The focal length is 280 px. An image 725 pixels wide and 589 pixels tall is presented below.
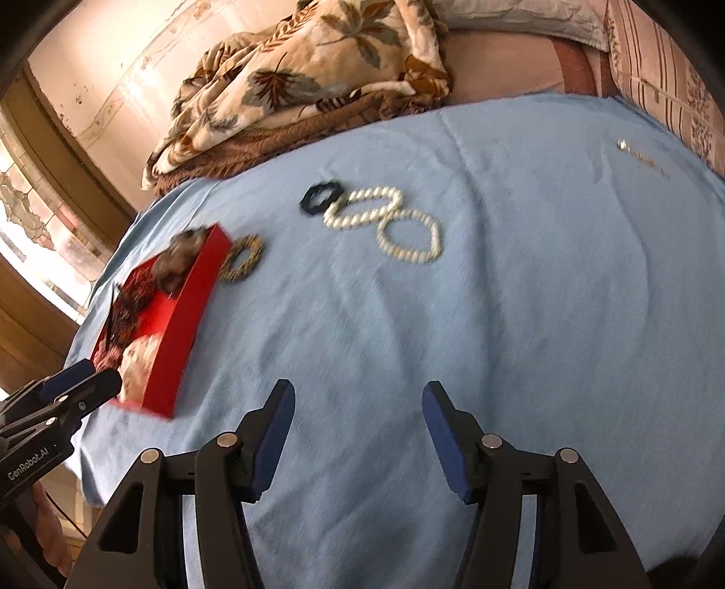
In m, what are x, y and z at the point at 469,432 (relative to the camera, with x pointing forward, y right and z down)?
(0.080, 0.037, 0.039)

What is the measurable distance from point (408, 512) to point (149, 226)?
2.621 feet

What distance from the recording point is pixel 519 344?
0.456ft

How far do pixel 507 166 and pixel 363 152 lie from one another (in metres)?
0.197

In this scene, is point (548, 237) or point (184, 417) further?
point (184, 417)

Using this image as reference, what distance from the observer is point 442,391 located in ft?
0.350

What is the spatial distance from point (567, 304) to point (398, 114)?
1.445 ft

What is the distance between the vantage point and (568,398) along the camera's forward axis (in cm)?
11.1

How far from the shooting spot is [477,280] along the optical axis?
172 millimetres

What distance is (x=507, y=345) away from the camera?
142mm

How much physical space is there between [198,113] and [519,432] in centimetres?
76.0

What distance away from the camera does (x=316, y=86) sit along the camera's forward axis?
0.349 meters

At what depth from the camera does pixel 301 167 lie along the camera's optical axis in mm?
382

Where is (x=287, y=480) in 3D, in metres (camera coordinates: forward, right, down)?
(0.139, -0.041, 0.099)

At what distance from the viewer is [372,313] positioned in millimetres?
188

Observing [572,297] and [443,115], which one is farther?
[443,115]

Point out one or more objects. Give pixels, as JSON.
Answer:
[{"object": "small silver pin", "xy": [635, 154]}, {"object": "brown-gold bracelet", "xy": [242, 259]}, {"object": "black ring band", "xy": [321, 198]}, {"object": "window", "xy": [31, 217]}]

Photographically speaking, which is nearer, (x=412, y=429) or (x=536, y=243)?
(x=412, y=429)
